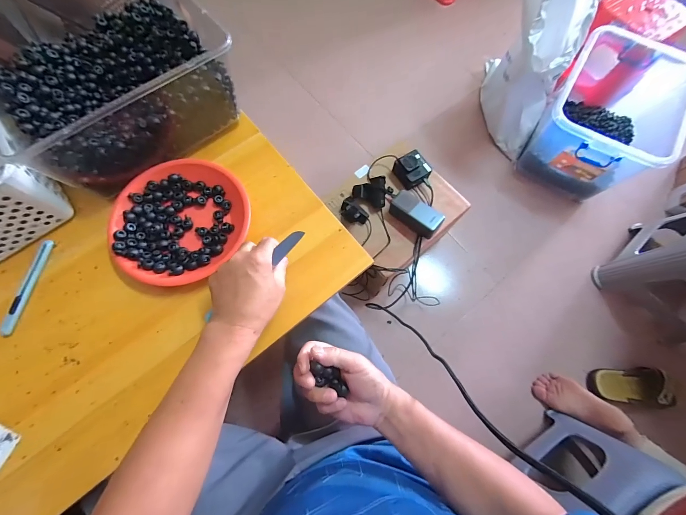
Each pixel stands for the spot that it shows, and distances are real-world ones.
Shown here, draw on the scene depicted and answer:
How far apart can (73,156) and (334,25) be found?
4.102ft

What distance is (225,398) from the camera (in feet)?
1.013

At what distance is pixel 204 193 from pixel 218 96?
0.479 ft

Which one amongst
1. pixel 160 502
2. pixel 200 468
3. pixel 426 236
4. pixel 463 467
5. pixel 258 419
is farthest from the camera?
pixel 258 419

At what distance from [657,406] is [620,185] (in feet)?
2.334

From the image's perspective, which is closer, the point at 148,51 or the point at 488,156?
the point at 148,51

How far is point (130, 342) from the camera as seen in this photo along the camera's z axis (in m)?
0.398

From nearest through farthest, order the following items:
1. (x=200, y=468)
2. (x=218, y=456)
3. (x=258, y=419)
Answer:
(x=200, y=468) → (x=218, y=456) → (x=258, y=419)

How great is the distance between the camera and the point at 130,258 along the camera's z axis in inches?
15.87

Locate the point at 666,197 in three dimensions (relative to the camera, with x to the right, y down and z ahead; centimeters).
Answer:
(118.1, -22.1, 106.9)

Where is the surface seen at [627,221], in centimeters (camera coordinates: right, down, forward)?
(104.0, -13.1, 106.9)

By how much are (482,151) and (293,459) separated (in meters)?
1.121

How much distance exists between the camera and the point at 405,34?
3.860ft

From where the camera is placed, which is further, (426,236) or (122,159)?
(426,236)

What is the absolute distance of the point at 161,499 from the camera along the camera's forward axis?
0.825ft

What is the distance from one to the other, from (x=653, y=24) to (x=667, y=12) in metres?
0.069

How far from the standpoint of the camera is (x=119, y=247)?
40.1 cm

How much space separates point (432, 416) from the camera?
35.8cm

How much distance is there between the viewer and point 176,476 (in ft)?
0.862

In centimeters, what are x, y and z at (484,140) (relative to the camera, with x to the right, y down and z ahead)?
(53.9, -44.8, 111.7)

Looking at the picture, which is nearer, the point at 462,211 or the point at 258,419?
the point at 462,211

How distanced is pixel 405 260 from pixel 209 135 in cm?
49.3

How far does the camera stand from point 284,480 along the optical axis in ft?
1.317
